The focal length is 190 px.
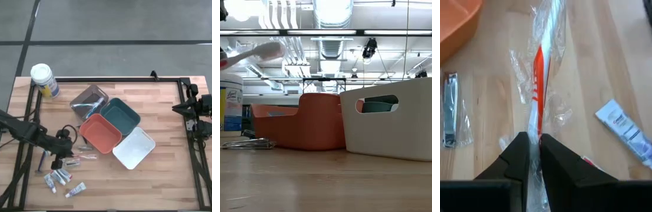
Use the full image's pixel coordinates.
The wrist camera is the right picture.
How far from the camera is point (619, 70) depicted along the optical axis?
0.925ft

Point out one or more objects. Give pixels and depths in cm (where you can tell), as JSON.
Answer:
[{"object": "wrapped red-and-white toothbrush", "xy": [538, 76]}, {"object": "bagged nail clipper", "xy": [449, 109], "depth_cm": 18.8}]

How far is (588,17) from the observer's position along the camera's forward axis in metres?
0.29

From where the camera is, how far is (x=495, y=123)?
20.1 centimetres

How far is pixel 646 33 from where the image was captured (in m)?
0.32

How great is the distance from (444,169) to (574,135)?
0.14 metres

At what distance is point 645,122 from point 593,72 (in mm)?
93

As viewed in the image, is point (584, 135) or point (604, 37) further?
point (604, 37)

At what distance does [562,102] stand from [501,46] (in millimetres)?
102

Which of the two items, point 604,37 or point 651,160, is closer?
point 651,160

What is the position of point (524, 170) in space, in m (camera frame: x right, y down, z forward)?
(-0.008, 0.022, 0.065)

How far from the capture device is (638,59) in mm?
301

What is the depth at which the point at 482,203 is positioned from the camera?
3.4cm

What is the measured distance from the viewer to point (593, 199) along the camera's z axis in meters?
0.05

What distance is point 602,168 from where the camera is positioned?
22.7 cm

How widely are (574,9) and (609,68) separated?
10.1 centimetres

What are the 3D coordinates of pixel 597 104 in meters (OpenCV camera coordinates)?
(0.064, -0.003, 0.252)
